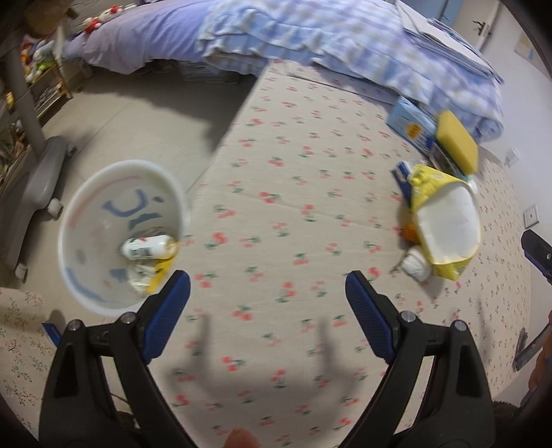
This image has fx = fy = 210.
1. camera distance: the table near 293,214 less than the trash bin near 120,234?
Yep.
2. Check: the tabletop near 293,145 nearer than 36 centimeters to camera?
Yep.
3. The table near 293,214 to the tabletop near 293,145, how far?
The table near 293,214 and the tabletop near 293,145 sit about 90 millimeters from each other.
